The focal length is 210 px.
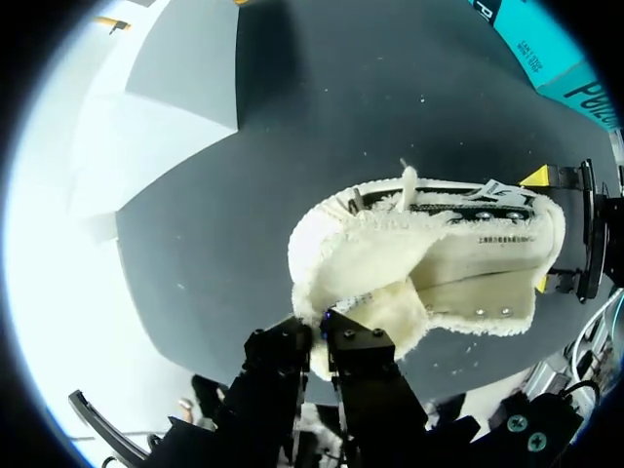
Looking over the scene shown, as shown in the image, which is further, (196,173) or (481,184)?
(196,173)

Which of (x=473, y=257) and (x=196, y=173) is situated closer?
(x=473, y=257)

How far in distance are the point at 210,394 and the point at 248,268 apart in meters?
1.216

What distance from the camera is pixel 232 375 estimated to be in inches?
10.72

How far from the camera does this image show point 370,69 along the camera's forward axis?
14.6 cm

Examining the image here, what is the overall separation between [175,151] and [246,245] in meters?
0.160

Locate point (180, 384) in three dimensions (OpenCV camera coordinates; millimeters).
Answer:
(-1030, 1050, 965)

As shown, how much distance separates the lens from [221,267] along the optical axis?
0.736ft

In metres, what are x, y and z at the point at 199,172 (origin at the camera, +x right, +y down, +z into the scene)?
(-0.148, -0.085, 0.208)

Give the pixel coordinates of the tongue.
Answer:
(389,303)

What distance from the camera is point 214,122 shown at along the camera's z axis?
0.174m

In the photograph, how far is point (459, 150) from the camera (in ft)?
0.471

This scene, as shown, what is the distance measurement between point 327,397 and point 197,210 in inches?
12.09

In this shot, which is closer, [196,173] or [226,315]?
[196,173]

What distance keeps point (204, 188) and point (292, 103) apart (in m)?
0.139

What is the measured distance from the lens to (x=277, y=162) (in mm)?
185

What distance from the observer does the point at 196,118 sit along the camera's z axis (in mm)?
167

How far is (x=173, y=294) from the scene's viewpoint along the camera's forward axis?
265 mm
